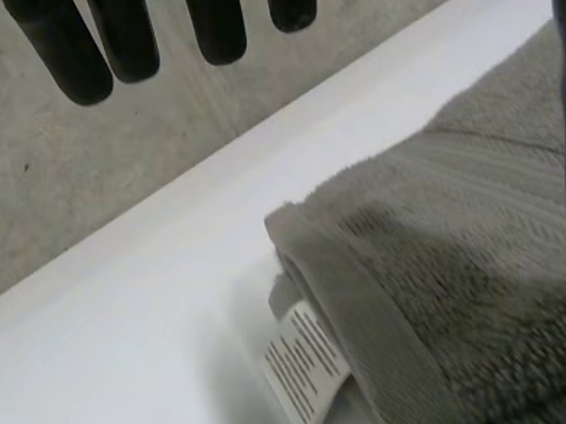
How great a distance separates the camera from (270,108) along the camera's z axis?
67.7cm

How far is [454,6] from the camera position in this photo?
0.67m

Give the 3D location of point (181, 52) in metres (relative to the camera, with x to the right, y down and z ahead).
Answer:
(-0.114, -0.180, 0.631)

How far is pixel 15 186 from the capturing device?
60.7cm

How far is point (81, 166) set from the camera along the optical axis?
24.55 inches

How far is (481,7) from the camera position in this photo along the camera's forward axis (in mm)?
596

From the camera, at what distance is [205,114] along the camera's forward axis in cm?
65.5

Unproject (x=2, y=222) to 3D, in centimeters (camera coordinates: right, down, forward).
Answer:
(-30.2, 1.1, 61.0)

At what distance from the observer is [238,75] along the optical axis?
658 mm

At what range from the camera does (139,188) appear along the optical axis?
2.128 feet

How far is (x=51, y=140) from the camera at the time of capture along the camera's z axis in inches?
23.95

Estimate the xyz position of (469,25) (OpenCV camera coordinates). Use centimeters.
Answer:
(19.2, -19.2, 56.9)

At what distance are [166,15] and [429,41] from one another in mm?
288
